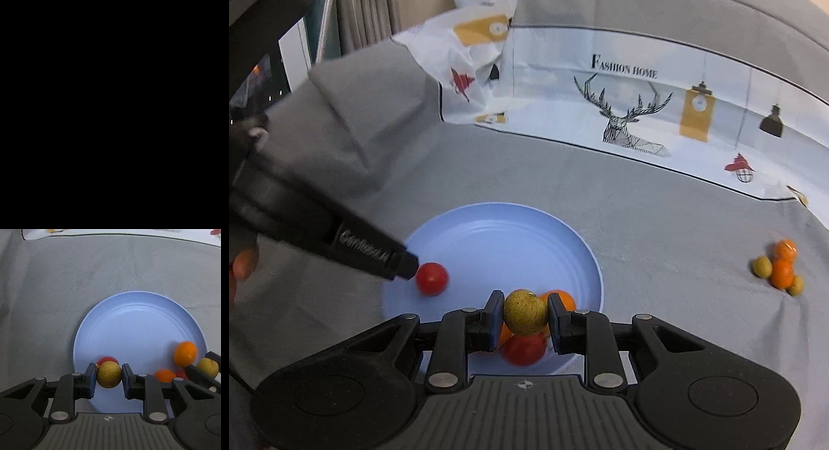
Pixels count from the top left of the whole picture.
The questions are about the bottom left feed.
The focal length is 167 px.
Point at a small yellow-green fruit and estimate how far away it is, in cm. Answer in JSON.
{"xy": [109, 374], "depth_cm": 13.1}
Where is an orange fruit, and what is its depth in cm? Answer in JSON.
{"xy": [185, 353], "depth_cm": 21.0}
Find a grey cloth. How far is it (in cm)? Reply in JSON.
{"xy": [24, 311], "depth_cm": 25.6}
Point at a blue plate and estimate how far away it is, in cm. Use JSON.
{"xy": [137, 320], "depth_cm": 24.9}
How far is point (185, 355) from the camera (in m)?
0.209
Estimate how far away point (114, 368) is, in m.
0.134
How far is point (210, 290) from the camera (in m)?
0.294
